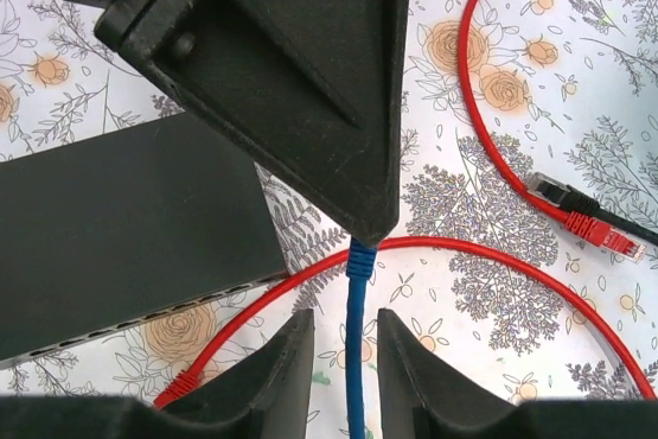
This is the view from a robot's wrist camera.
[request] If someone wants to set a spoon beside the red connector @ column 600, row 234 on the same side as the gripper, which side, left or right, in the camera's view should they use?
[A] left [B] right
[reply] [A]
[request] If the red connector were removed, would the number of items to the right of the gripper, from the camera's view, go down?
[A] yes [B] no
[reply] [A]
